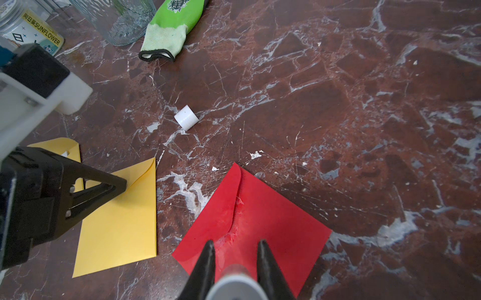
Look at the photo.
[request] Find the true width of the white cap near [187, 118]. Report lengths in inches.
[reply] Roughly 0.9 inches.
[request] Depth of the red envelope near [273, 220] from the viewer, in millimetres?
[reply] Roughly 162 millimetres.
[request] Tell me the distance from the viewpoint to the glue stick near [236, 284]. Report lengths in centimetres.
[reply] I'd estimate 6.7 centimetres.
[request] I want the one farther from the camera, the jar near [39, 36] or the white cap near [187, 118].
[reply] I'd go with the jar.
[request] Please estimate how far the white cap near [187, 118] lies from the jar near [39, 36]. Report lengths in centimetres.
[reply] Roughly 46.9 centimetres in a straight line.
